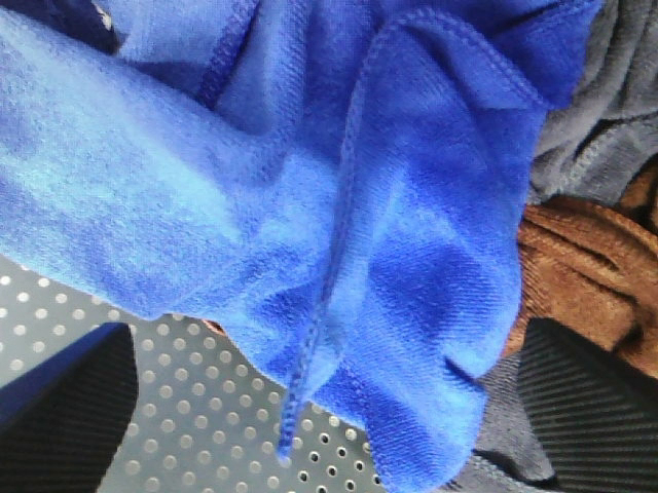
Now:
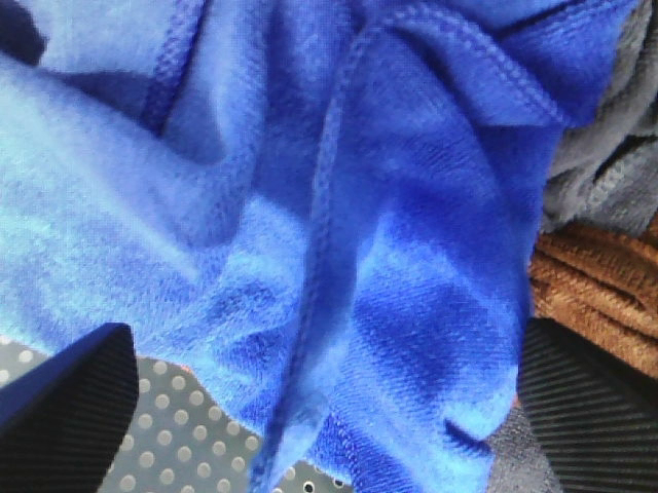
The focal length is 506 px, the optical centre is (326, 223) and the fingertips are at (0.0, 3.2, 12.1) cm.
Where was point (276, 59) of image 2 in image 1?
[310, 51]
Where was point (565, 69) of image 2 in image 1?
[544, 61]
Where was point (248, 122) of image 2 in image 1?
[290, 101]
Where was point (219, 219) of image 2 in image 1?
[263, 181]
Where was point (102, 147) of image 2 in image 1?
[172, 121]
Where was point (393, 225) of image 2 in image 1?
[402, 194]
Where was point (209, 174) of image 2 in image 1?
[259, 141]
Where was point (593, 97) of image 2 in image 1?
[568, 84]
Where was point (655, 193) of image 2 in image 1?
[625, 169]
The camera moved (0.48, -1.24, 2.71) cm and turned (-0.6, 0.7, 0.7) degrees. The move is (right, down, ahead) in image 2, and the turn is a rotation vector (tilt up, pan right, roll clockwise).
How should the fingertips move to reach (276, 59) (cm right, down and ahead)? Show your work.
In image 1: (310, 51)
Lens distortion: small
With the camera's turn undone = (310, 51) rotated by (0.6, -0.7, -0.7) degrees = (302, 45)
Shift in x = 302 - 276 = 26 px
Pixels from centre = 302 - 326 = -24 px
Depth = (focal length * move right - pixels from centre * move ahead) / shift = (506 * 0.48 - (-24) * 2.71) / 26 = (242.88 - (-65.04)) / 26 = 307.92 / 26 = 11.8 cm
Right of the camera = (x - centre x) * depth / focal length = (276 - 326) * 11.8 / 506 = -1.2 cm
Down from the camera = (y - centre y) * depth / focal length = (59 - 223) * 11.8 / 506 = -3.8 cm
From the fingertips = (right, down, depth) - fingertips = (-1.2, -3.8, 11.8) - (0.0, 3.2, 12.1) = (-1.2, -7.0, -0.3) cm
If I closed now, would that point be between the fingertips? no
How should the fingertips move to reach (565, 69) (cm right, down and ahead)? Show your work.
In image 1: (544, 61)
Lens distortion: small
With the camera's turn undone = (544, 61) rotated by (0.6, -0.7, -0.7) degrees = (535, 53)
Shift in x = 535 - 565 = -30 px
Pixels from centre = 535 - 326 = 209 px
Depth = (focal length * move right - pixels from centre * move ahead) / shift = (506 * 0.48 - 209 * 2.71) / (-30) = (242.88 - 566.39) / (-30) = -323.51 / (-30) = 10.8 cm
Right of the camera = (x - centre x) * depth / focal length = (565 - 326) * 10.8 / 506 = 5.1 cm
Down from the camera = (y - centre y) * depth / focal length = (69 - 223) * 10.8 / 506 = -3.3 cm
From the fingertips = (right, down, depth) - fingertips = (5.1, -3.3, 10.8) - (0.0, 3.2, 12.1) = (5.1, -6.5, -1.3) cm
If I closed now, would that point be between the fingertips? no
